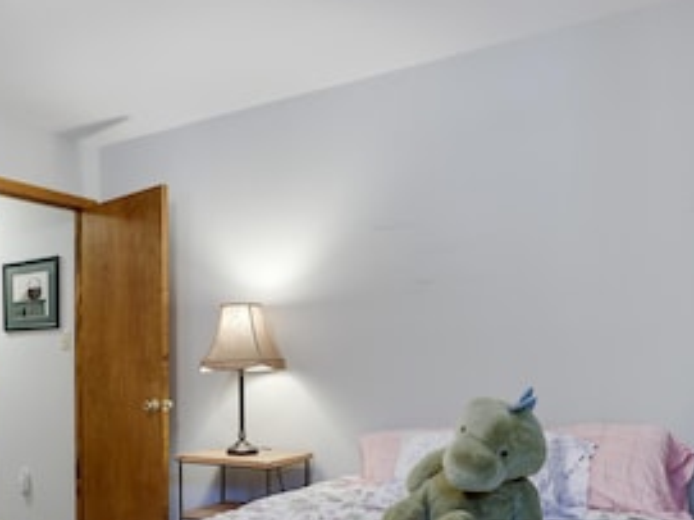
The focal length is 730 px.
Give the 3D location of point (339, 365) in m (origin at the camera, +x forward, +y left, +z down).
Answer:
(3.28, 0.04, 0.48)

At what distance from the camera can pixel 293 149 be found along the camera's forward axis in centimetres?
354

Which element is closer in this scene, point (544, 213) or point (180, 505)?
point (544, 213)

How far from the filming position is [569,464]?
2334mm

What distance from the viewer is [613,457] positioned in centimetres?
243

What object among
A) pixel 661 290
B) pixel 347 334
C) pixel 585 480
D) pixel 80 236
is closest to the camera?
pixel 585 480

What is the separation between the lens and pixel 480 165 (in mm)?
3104

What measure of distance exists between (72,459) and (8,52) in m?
2.33

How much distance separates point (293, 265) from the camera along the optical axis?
11.4 feet

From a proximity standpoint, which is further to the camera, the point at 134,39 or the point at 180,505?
the point at 180,505

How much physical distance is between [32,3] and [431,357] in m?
1.98

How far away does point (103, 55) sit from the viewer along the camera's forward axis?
118 inches

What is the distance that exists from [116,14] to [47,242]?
2.24 m

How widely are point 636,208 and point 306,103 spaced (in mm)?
1505

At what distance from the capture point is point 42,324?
440 centimetres

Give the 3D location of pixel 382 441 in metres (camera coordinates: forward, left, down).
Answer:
(2.83, -0.13, 0.71)

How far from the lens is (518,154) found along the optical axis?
3.04 meters

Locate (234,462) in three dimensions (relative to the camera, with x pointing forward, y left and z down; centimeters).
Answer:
(303, 49, 87)

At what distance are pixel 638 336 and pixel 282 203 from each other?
1.64 m

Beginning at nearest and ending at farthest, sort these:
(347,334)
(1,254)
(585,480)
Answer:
1. (585,480)
2. (347,334)
3. (1,254)

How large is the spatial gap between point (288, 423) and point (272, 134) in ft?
4.51

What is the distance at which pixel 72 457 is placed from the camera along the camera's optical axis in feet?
13.4
